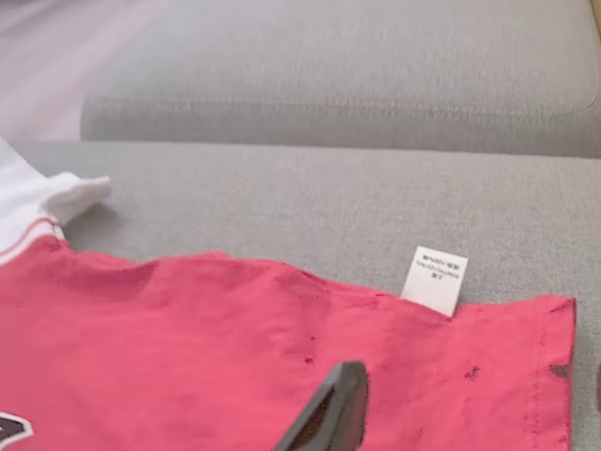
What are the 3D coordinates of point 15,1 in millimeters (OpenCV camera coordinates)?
(-869, -699, 2189)

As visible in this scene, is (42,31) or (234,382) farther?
(42,31)

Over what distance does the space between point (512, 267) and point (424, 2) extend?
1.627ft

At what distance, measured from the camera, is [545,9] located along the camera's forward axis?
699 millimetres

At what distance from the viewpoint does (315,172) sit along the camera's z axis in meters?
0.41

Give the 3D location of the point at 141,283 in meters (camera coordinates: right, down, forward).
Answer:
(-0.074, 0.029, 0.312)

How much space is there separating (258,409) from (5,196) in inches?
9.95

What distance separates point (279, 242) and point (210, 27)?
0.44m

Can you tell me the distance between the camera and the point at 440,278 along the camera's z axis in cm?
28.0

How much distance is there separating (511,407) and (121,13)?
6.582 feet

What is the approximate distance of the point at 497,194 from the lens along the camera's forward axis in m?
0.36

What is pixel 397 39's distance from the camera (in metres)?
0.63

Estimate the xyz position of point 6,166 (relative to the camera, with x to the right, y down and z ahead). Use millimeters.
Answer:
(-183, -36, 442)

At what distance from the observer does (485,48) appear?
1.988ft

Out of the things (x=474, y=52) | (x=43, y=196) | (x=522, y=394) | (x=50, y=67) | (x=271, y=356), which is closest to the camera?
(x=522, y=394)

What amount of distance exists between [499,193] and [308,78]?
295 mm

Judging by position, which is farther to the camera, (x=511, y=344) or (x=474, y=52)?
(x=474, y=52)

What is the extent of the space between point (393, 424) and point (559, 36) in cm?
57.5

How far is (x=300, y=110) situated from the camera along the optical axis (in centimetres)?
59.4

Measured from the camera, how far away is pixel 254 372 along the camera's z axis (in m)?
0.26

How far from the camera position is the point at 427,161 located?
413 millimetres

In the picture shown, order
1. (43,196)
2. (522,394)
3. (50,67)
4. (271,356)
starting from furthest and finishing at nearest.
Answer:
(50,67), (43,196), (271,356), (522,394)

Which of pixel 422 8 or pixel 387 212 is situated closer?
pixel 387 212
